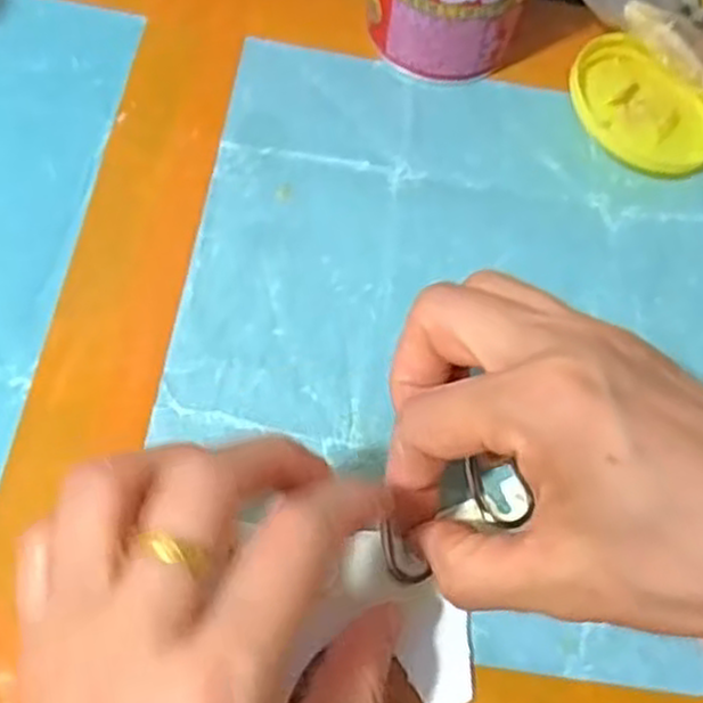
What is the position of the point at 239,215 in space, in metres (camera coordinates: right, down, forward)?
(-0.043, -0.052, 0.329)

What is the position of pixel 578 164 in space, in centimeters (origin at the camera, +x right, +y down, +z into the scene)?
(9.2, -7.6, 35.1)

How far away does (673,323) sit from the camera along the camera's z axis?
1.071 feet

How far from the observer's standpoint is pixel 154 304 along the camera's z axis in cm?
31.0

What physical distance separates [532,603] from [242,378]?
125 mm

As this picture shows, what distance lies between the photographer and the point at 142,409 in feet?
0.959

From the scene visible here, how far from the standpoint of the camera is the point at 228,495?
204 millimetres

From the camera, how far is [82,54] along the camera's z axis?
0.356 m

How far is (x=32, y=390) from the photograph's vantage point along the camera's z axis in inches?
11.50

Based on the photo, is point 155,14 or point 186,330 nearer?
point 186,330

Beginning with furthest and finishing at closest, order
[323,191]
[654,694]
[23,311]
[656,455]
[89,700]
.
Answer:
[323,191]
[23,311]
[654,694]
[656,455]
[89,700]

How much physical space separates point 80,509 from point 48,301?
0.122 m

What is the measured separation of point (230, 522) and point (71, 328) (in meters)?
0.131

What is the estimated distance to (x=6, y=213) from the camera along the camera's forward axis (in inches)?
12.48

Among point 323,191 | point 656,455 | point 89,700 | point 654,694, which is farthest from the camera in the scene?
point 323,191

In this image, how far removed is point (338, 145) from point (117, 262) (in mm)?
100

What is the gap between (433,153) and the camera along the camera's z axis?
350mm

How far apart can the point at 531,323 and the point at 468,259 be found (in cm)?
9.3

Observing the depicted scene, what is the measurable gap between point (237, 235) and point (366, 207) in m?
0.050

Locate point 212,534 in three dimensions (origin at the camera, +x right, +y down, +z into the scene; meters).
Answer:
(-0.032, 0.042, 0.197)

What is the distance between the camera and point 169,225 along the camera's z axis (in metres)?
0.324

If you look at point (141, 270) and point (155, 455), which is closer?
point (155, 455)

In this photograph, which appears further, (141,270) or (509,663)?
(141,270)
